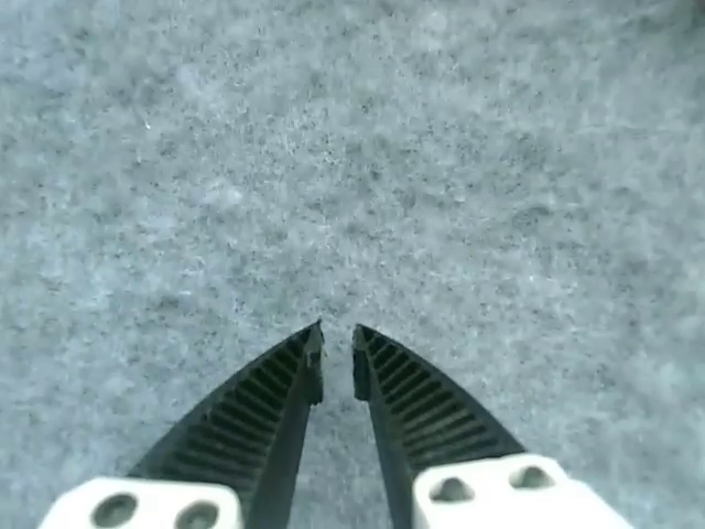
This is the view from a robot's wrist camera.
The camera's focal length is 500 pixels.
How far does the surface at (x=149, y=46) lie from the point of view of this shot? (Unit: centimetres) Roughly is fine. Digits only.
14
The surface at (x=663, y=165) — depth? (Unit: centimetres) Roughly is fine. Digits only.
13
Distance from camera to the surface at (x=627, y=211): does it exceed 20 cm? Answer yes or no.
No
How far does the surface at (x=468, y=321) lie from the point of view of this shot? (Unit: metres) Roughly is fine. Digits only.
0.13
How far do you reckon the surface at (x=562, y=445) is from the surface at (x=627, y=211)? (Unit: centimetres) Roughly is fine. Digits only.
6
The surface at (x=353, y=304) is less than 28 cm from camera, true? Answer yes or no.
Yes
